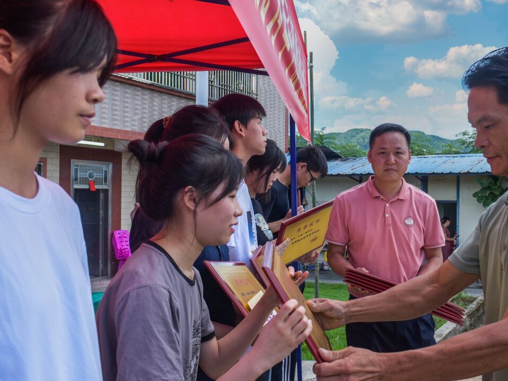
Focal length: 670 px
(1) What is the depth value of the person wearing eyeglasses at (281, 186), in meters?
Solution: About 3.029 m.
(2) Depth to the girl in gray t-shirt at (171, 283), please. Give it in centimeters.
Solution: The girl in gray t-shirt at (171, 283) sits about 135.9 cm away.
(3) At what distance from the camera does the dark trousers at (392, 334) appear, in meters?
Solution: Its depth is about 2.375 m.
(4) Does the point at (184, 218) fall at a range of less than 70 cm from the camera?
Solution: No
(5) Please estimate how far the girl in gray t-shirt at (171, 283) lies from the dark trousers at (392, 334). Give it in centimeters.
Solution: I'd say 121.6 cm.
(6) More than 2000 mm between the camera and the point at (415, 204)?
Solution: Yes
